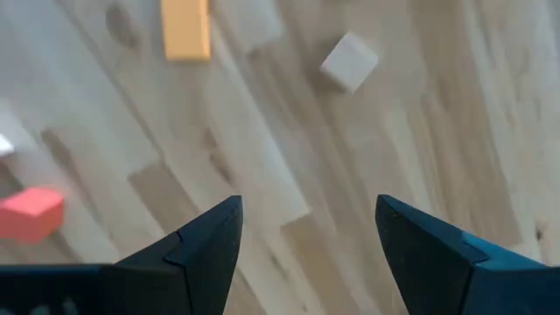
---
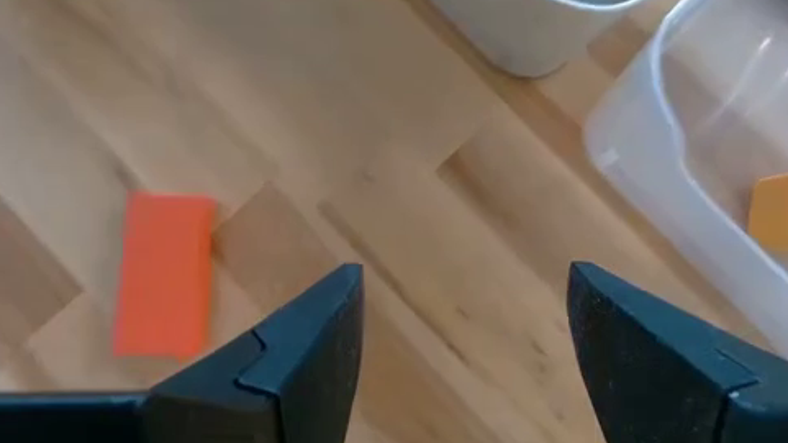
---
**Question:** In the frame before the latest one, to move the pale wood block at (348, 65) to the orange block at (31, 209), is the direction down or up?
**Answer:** down

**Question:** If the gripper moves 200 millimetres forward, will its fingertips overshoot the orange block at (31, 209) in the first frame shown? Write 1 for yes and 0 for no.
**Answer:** 1

